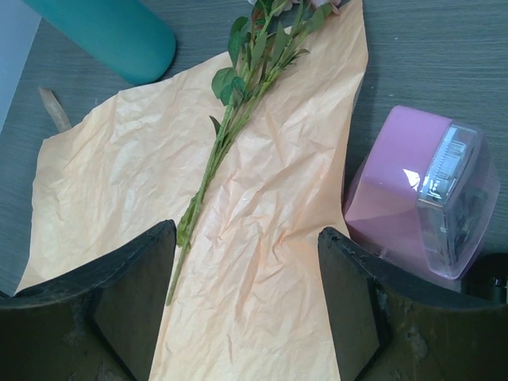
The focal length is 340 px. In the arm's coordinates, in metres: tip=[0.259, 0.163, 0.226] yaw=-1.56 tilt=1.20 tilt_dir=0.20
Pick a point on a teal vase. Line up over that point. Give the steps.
Teal vase: at (115, 29)
Spot straight below the gripper: (344, 262)
Offset right in the picture ~ -0.230 m
Offset up in the picture ~ 0.273 m
Picture right, in the arm's axes = (cos(yaw), sin(yaw)) = (cos(-1.56), sin(-1.56)) = (0.011, -1.000)
Picture up, in the arm's axes = (-sin(yaw), cos(yaw)) = (1.000, 0.011)
Move = offset right * picture right + offset up * picture up = -0.230 * (0.011, -1.000) + 0.273 * (1.000, 0.011) = (0.270, 0.233) m
New position = tip + move = (0.259, 0.163) + (0.270, 0.233) = (0.529, 0.396) m
Length of the move = sqrt(0.270**2 + 0.233**2) = 0.357 m
Lined up to begin with (within 0.02 m)? 0.357 >= 0.02, so no
